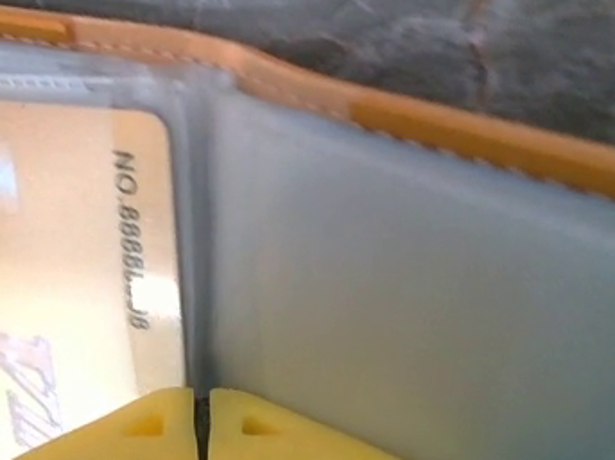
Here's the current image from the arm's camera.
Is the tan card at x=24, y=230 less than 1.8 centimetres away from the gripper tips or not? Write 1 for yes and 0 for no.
0
